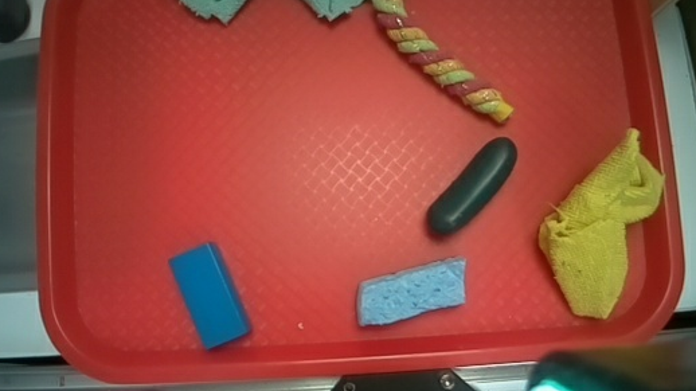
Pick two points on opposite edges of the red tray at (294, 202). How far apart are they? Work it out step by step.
Real span: about 39.7 cm
Edges: (38, 158), (672, 158)
Span in the image = 672 - 38 = 634 px
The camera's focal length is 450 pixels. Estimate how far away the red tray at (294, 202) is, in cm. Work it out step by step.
Depth = focal length * real span / span in the image = 450 * 39.7 / 634 = 28.2 cm
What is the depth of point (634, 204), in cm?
25.2
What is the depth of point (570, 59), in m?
0.29
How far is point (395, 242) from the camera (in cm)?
27.5
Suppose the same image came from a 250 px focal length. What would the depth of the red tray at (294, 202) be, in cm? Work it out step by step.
Depth = focal length * real span / span in the image = 250 * 39.7 / 634 = 15.7 cm
